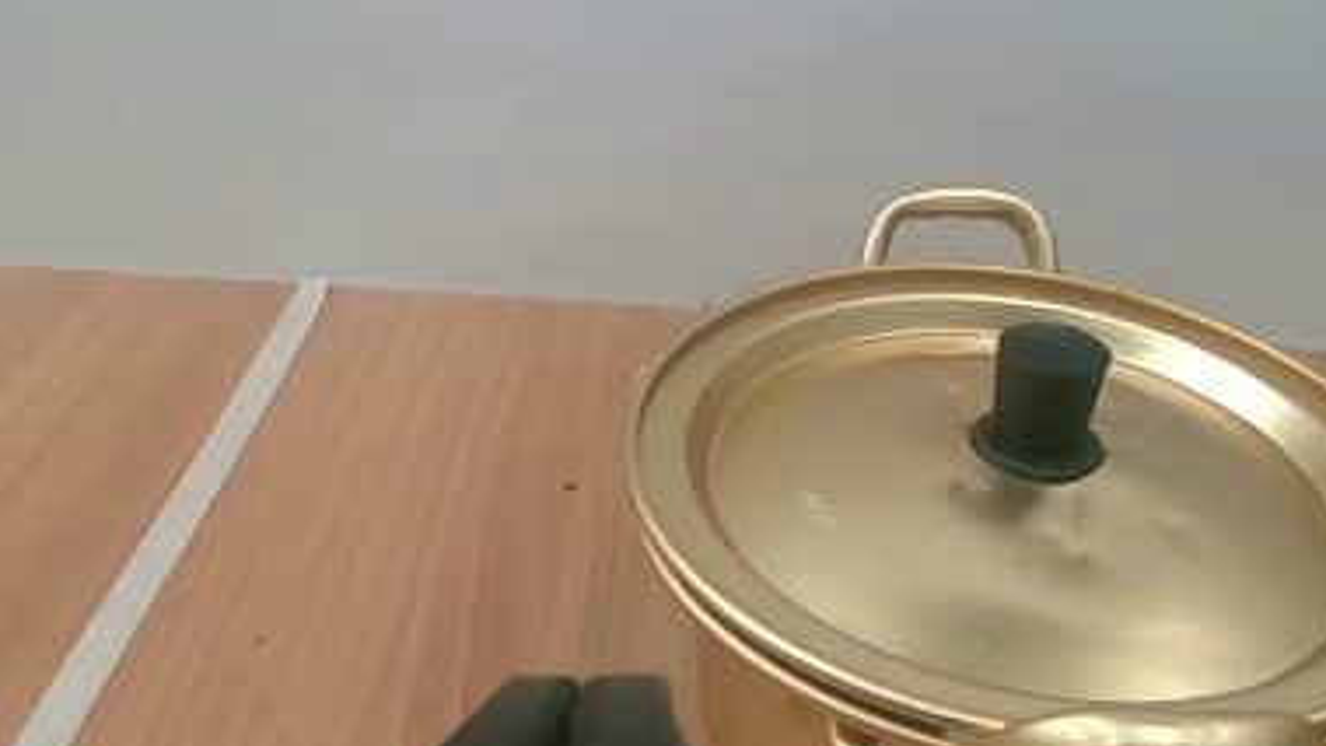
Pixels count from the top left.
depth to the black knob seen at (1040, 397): 271 millimetres.
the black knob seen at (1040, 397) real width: 21 millimetres.
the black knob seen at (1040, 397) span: 33 millimetres.
